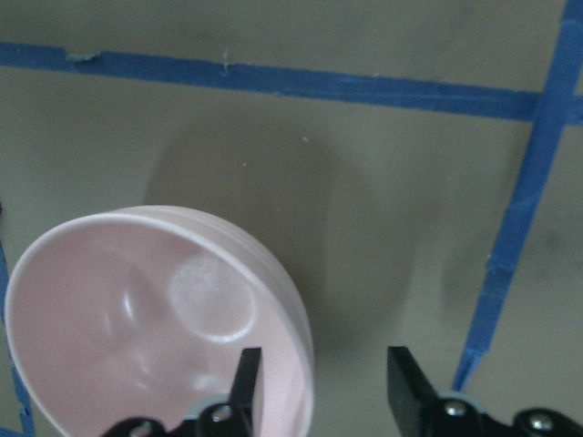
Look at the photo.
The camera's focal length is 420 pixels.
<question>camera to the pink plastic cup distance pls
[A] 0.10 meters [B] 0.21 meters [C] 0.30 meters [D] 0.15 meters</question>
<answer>B</answer>
